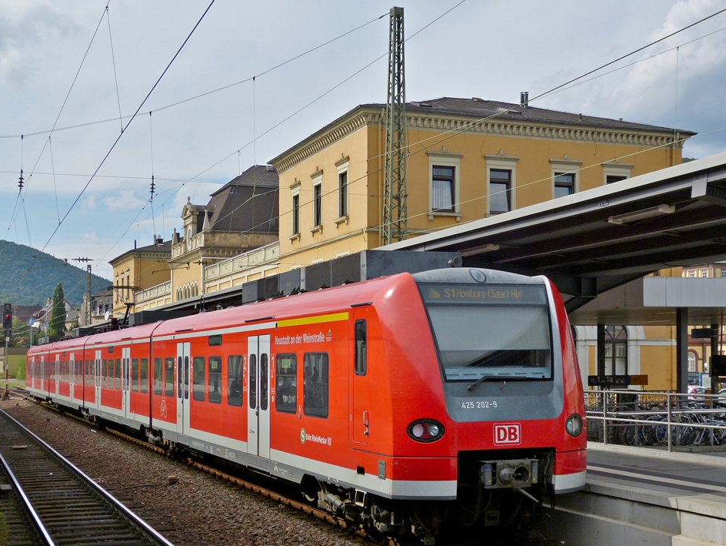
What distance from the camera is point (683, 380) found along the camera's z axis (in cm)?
1618

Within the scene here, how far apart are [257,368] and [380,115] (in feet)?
76.6

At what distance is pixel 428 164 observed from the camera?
118ft

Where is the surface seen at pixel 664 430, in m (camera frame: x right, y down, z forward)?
(5.35, 2.78, 15.73)

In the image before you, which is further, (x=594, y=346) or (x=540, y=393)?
(x=594, y=346)

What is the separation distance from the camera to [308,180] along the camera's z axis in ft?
132

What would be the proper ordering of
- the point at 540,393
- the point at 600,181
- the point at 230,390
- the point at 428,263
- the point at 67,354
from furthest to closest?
the point at 600,181 → the point at 67,354 → the point at 230,390 → the point at 428,263 → the point at 540,393

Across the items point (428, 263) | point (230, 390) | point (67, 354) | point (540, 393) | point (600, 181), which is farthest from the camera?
point (600, 181)

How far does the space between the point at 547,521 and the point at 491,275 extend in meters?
2.80

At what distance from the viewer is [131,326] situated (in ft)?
77.1

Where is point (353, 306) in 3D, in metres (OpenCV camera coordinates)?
(-0.10, 0.35, 9.45)

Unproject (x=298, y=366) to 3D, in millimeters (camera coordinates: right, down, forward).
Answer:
(-790, 1153, 10916)

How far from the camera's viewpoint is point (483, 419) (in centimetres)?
858

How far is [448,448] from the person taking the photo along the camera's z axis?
8387mm

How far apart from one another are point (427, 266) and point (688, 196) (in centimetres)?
313

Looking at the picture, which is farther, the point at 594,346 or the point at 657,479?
the point at 594,346

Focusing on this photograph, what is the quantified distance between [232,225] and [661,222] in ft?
158

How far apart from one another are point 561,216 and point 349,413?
444 centimetres

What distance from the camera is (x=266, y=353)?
12090 mm

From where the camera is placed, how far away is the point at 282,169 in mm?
43288

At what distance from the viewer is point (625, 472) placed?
1058cm

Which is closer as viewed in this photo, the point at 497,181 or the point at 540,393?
the point at 540,393

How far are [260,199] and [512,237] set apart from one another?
4506 cm
